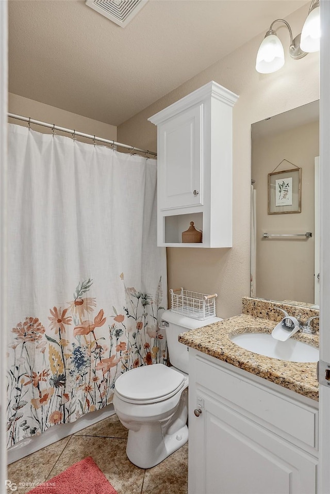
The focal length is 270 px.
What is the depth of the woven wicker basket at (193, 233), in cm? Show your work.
Opposite edges: (191, 221), (191, 243)
Physical size: about 13.9 cm
Apparent size = 243 - 221 = 22 px
Distance from the camera = focal length * physical size / apparent size = 270 * 13.9 / 22 = 170.6 cm
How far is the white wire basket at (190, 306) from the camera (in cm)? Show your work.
Opposite edges: (170, 300), (215, 308)
Physical size: about 32.3 cm
Apparent size = sqrt((215 - 170)^2 + (308 - 300)^2) = 46 px
Distance from the camera = focal length * physical size / apparent size = 270 * 32.3 / 46 = 189.6 cm
